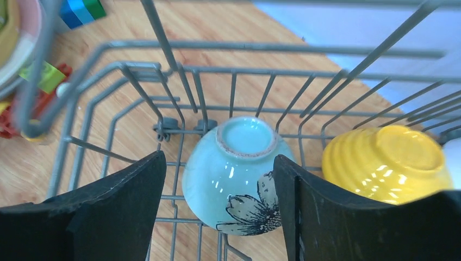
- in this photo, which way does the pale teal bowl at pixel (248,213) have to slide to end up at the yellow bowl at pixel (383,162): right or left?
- Right
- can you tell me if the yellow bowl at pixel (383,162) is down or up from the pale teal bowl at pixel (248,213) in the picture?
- Up
